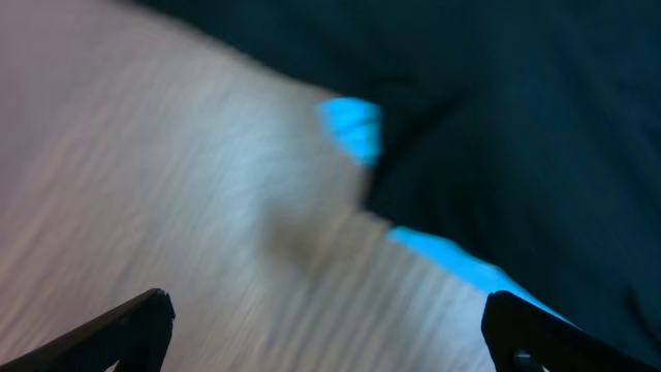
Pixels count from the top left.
Q: fingertip offset to the black garment at pixel <512, 83> in gripper frame? Measure in m. Reply in plain English. 0.101 meters right, 0.046 meters up and 0.119 meters forward from the fingertips.
